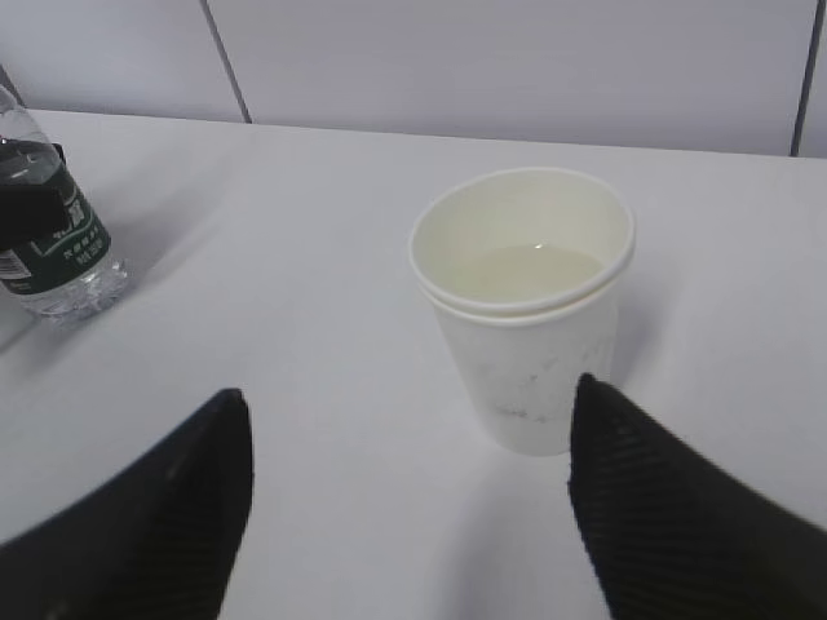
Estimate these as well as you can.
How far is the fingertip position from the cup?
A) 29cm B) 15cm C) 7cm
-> C) 7cm
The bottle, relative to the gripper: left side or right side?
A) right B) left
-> B) left
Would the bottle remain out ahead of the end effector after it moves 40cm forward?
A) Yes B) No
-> B) No
